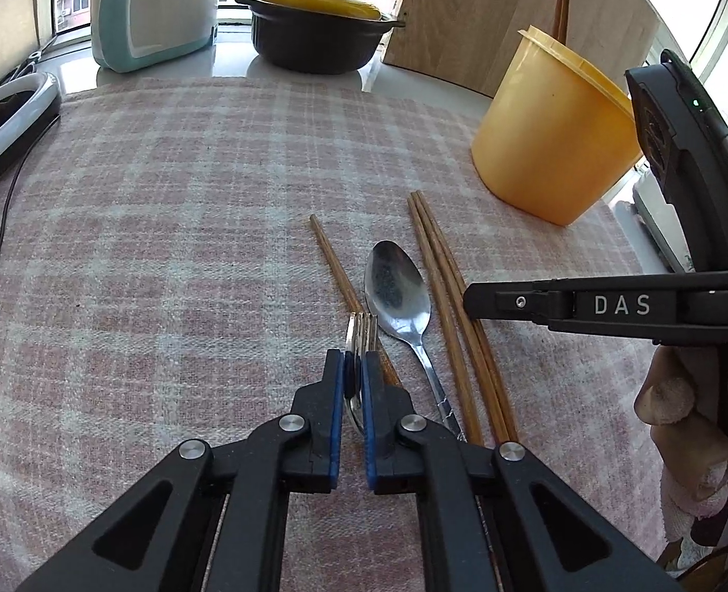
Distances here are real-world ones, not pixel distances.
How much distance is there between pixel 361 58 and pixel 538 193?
0.24 meters

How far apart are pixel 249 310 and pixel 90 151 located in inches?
7.17

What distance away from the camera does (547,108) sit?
0.555ft

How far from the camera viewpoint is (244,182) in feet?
0.57

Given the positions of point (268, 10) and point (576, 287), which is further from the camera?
point (268, 10)

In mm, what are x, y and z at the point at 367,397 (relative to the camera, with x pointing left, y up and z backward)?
(-1, -30, -91)

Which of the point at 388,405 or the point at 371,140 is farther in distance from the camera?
the point at 371,140

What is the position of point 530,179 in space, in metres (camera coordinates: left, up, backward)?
(-0.135, 0.092, -0.220)

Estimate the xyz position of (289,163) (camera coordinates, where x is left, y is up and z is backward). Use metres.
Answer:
(0.049, 0.086, -0.193)

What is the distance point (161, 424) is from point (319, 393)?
0.07 m

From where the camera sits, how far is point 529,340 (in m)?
0.18

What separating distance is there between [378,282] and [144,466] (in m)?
0.14

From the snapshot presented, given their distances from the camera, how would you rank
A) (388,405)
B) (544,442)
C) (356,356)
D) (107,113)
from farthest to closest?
(107,113) → (544,442) → (356,356) → (388,405)

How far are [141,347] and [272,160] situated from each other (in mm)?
141

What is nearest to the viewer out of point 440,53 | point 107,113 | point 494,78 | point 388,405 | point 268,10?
point 388,405

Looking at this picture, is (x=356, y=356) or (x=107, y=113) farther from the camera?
(x=107, y=113)

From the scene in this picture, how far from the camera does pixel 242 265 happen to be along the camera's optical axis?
14.8 cm

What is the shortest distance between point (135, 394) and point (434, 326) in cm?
14.6

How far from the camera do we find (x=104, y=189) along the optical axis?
0.462ft

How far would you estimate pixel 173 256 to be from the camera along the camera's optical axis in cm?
13.8

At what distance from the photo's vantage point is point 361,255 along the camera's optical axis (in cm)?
17.3

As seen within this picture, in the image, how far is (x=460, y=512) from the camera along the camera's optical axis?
4.8 cm

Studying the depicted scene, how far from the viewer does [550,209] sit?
24.5 cm
